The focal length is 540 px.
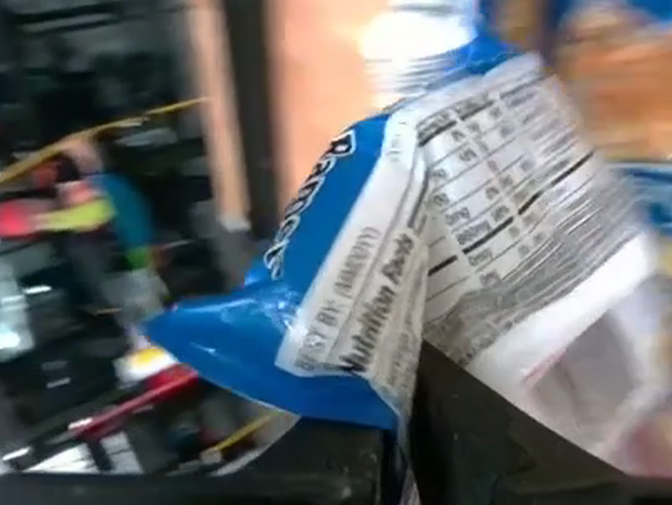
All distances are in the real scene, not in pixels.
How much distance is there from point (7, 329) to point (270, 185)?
2.87 metres

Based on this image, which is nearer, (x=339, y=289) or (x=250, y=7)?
(x=339, y=289)

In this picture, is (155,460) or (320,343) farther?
(155,460)

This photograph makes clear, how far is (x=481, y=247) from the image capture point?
107 mm

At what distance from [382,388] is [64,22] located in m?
3.40

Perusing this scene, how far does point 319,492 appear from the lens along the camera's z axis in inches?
1.35

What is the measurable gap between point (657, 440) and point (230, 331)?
28.3 centimetres

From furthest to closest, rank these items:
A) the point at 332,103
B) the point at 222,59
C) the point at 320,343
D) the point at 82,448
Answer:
1. the point at 82,448
2. the point at 222,59
3. the point at 332,103
4. the point at 320,343

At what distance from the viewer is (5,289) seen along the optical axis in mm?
2811

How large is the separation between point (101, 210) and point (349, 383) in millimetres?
2291

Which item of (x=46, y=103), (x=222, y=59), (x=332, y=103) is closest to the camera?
(x=332, y=103)

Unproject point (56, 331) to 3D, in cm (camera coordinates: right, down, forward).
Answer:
(-155.7, 44.0, 301.5)

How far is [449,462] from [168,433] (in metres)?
2.38

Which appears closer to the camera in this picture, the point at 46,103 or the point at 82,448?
the point at 82,448

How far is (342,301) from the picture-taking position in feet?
0.26

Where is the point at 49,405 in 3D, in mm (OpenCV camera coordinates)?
(-1624, 867, 3055)

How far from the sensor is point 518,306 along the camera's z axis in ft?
0.37

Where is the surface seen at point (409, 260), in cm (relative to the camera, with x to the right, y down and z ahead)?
(1.2, 0.1, 8.9)

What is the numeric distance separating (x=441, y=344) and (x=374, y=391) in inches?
1.16

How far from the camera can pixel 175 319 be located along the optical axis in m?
0.08

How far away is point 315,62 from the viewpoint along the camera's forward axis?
43.4 centimetres

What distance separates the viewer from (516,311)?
113 mm

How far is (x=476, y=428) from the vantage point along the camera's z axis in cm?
6.8
